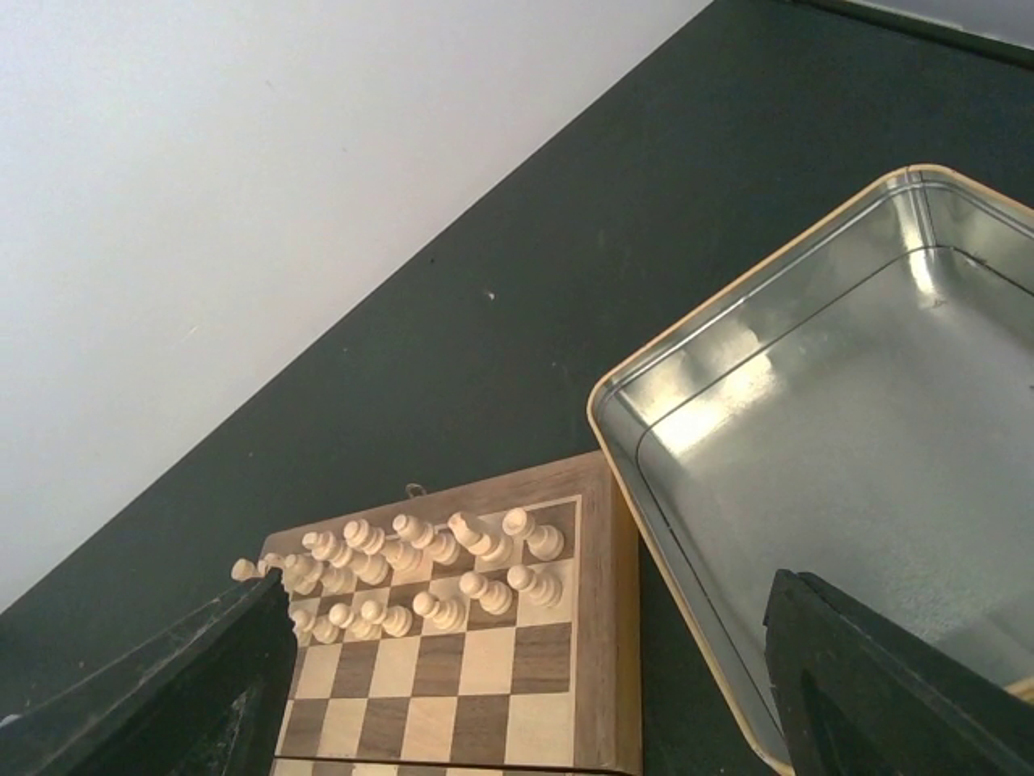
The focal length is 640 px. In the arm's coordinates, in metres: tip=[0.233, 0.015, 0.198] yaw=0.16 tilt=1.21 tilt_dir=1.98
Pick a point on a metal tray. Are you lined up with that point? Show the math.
Metal tray: pixel (831, 421)
Spot straight below the gripper: (833, 774)
Gap right in the picture ≈ 0.040 m
Gap up in the picture ≈ 0.135 m
Picture right, in the arm's axes = (cos(yaw), sin(yaw)) = (cos(0.16), sin(0.16)) = (0.987, 0.159)
Picture up, in the arm's axes = (-sin(yaw), cos(yaw)) = (-0.159, 0.987)
Move = gap right × picture right + gap up × picture up = 0.040 × (0.987, 0.159) + 0.135 × (-0.159, 0.987) = (0.018, 0.140) m
Goal = tip + move = (0.233, 0.015) + (0.018, 0.140) = (0.251, 0.155) m
Length of the move = √(0.018² + 0.140²) = 0.141 m
Lined up (within 0.02 m)? 0.141 ≥ 0.02, so no
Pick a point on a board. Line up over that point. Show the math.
Board: pixel (529, 686)
Spot straight below the gripper: (833, 774)
Gap right in the picture ≈ -0.111 m
Gap up in the picture ≈ 0.039 m
Picture right, in the arm's axes = (cos(yaw), sin(yaw)) = (cos(0.16), sin(0.16)) = (0.987, 0.159)
Picture up, in the arm's axes = (-sin(yaw), cos(yaw)) = (-0.159, 0.987)
Move = gap right × picture right + gap up × picture up = -0.111 × (0.987, 0.159) + 0.039 × (-0.159, 0.987) = (-0.116, 0.021) m
Goal = tip + move = (0.233, 0.015) + (-0.116, 0.021) = (0.117, 0.036) m
Length of the move = √((-0.116)² + 0.021²) = 0.118 m
Lined up already (within 0.02 m)? 0.118 ≥ 0.02, so no
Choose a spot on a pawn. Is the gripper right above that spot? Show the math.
Pawn: pixel (493, 594)
Spot straight below the gripper: (833, 774)
Gap right in the picture ≈ -0.125 m
Gap up in the picture ≈ 0.081 m
Picture right, in the arm's axes = (cos(yaw), sin(yaw)) = (cos(0.16), sin(0.16)) = (0.987, 0.159)
Picture up, in the arm's axes = (-sin(yaw), cos(yaw)) = (-0.159, 0.987)
Move = gap right × picture right + gap up × picture up = -0.125 × (0.987, 0.159) + 0.081 × (-0.159, 0.987) = (-0.136, 0.060) m
Goal = tip + move = (0.233, 0.015) + (-0.136, 0.060) = (0.097, 0.075) m
Length of the move = √((-0.136)² + 0.060²) = 0.149 m
Lined up (within 0.02 m)? 0.149 ≥ 0.02, so no
